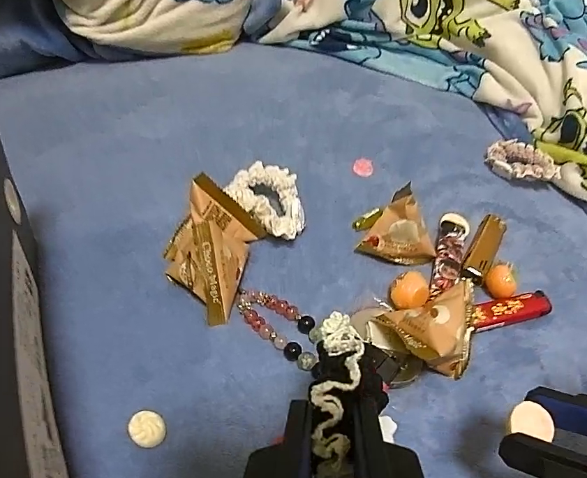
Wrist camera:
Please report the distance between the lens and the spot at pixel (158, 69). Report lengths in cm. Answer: 46.6 cm
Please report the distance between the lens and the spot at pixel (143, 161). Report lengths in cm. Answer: 33.9 cm
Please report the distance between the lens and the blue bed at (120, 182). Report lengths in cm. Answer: 31.8 cm
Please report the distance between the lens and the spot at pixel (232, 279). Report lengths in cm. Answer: 24.4 cm
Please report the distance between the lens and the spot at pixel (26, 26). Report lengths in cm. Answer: 41.1 cm
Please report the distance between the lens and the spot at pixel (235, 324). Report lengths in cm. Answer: 23.9 cm
